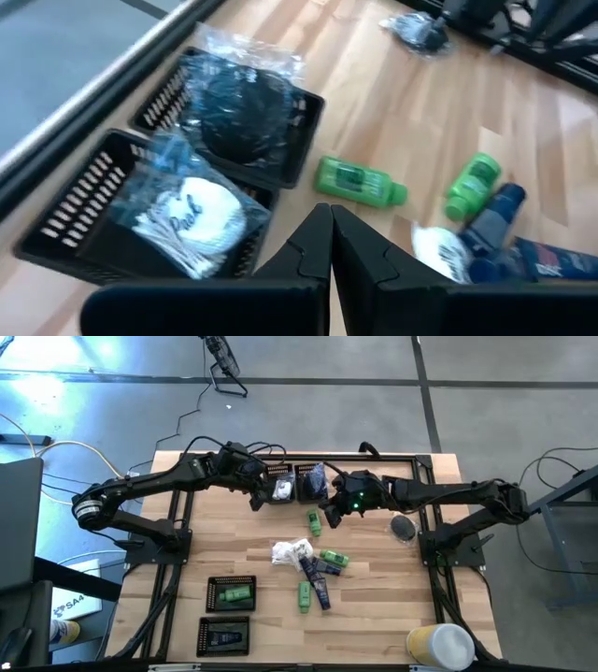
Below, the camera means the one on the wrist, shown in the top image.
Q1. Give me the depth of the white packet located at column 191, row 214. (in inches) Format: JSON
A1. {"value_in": 9.6}

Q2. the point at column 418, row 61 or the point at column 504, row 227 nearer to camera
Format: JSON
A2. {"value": "point at column 504, row 227"}

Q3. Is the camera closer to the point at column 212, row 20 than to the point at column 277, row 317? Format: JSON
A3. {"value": false}

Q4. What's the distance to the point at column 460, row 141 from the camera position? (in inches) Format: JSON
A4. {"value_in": 16.0}

